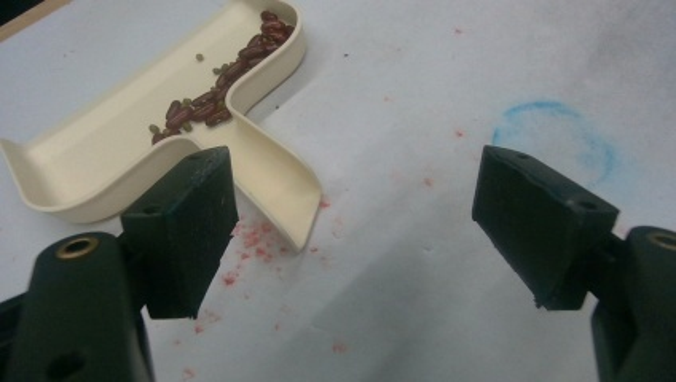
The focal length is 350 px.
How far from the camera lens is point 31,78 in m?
0.258

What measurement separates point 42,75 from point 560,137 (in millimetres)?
342

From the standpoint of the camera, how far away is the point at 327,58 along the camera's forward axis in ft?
0.665

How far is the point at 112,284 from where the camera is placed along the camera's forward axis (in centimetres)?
6.0

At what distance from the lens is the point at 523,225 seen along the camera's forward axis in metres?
0.087

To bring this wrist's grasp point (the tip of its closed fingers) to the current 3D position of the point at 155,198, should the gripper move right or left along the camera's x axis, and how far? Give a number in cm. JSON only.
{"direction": "left", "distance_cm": 4.6}

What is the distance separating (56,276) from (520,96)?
180mm

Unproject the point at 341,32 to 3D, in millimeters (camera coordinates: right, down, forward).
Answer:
(2, -98, 212)

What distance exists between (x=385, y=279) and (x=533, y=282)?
0.057 metres

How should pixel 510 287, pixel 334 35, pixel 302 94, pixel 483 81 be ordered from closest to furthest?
pixel 510 287 → pixel 483 81 → pixel 302 94 → pixel 334 35

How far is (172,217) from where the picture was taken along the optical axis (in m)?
0.073

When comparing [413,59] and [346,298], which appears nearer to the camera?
[346,298]

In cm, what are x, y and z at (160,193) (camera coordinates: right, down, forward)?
(-4.1, 0.0, 8.0)

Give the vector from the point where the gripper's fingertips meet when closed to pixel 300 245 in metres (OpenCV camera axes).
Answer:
(-0.020, 0.027, 0.035)

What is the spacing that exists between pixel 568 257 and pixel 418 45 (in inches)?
6.04

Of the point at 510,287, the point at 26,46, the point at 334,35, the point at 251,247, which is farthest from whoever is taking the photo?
the point at 26,46

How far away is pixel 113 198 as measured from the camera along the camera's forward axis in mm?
163

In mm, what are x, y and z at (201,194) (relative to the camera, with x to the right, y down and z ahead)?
(-34, 1, 86)

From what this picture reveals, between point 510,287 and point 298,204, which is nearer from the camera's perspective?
point 510,287

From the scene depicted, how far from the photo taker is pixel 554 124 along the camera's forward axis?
15.1 cm

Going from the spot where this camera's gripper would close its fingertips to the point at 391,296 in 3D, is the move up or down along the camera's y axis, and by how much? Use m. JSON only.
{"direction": "down", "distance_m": 0.044}

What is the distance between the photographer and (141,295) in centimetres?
7.4

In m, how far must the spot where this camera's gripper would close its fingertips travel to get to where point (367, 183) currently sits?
0.047

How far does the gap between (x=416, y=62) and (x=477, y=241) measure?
105 mm

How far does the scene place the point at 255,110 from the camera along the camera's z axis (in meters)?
0.192

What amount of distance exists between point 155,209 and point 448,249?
0.336ft

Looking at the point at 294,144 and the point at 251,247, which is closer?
the point at 251,247
